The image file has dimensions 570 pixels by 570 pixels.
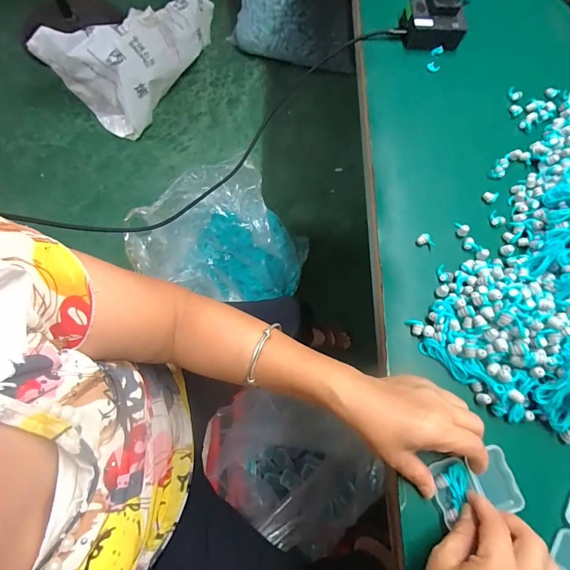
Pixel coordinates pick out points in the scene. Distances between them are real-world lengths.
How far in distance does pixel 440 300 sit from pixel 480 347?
2.31 inches

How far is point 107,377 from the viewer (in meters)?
0.280

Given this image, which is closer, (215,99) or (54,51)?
(54,51)

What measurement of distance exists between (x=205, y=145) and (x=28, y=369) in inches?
47.66

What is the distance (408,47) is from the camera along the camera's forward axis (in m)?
0.520

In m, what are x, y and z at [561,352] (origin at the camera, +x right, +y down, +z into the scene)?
(0.259, 0.063, 0.345)

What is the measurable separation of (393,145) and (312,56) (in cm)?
114.0

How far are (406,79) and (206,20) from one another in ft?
3.980

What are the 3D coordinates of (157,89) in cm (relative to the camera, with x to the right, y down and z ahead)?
(-46.7, -71.0, 123.7)

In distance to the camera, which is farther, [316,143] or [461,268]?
[316,143]

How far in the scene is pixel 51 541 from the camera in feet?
0.705

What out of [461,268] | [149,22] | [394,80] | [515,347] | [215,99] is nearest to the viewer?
[515,347]

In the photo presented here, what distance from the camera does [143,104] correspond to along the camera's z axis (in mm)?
1196

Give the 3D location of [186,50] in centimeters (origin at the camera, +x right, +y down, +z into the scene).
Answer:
(-36.6, -86.5, 125.5)

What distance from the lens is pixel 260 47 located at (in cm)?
135.5

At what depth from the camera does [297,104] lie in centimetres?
137.0

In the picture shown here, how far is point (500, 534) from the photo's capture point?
0.283m

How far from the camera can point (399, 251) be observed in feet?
1.370

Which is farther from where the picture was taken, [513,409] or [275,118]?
[275,118]

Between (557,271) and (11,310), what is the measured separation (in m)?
0.490

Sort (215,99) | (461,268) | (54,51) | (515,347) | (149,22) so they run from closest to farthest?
(515,347)
(461,268)
(54,51)
(149,22)
(215,99)

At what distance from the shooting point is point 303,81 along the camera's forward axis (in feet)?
4.552

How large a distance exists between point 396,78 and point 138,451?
56.8 centimetres
